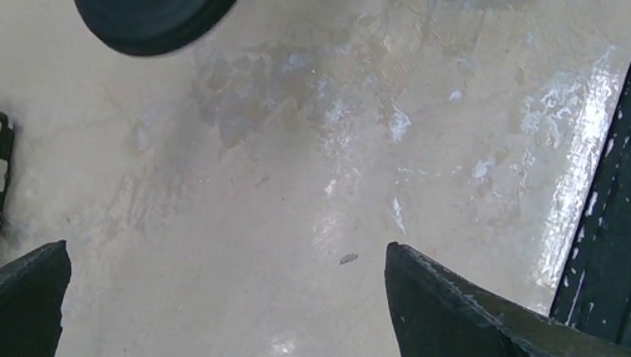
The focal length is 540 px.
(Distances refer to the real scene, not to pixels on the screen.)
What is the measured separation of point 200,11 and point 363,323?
0.848 feet

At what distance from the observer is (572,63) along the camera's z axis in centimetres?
42.3

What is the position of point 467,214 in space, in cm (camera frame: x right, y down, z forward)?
(11.0, 2.6, 41.2)

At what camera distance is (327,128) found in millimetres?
437

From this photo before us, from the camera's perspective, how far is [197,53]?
0.47 m

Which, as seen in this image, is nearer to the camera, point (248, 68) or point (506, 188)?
point (506, 188)

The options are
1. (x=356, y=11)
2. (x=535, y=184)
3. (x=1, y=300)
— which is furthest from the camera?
(x=356, y=11)

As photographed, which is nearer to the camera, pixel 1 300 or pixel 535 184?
pixel 1 300

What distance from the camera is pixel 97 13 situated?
0.868ft

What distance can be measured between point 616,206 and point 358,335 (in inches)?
7.94

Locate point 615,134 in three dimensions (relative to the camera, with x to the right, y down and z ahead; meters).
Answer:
(0.212, -0.032, 0.406)

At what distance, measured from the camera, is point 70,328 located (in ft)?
1.42

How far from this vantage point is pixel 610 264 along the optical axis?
0.39 meters

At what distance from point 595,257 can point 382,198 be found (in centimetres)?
14.9

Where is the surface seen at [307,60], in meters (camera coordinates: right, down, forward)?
(-0.008, -0.099, 0.451)

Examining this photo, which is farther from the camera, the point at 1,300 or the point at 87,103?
the point at 87,103

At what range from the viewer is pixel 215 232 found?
43.4 centimetres

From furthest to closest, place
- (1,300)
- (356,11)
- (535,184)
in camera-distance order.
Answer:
(356,11) > (535,184) > (1,300)

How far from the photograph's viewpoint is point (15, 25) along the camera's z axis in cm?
49.7

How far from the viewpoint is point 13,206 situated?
0.46 metres

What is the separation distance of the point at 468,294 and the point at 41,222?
0.44 meters

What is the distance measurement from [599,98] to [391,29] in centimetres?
16.1

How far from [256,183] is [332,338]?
5.26 inches
